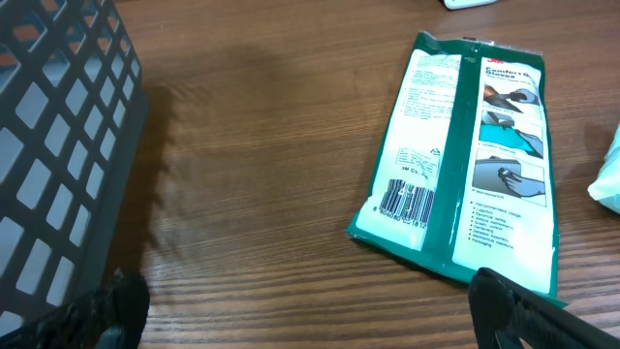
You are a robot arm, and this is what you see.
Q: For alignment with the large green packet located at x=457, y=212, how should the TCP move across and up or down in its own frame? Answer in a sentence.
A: Go 10.6 centimetres to the right and 5.2 centimetres down.
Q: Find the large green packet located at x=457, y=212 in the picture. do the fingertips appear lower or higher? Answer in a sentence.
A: The fingertips are lower in the picture.
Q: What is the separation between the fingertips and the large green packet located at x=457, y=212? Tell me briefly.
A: My estimate: 16.9 centimetres.
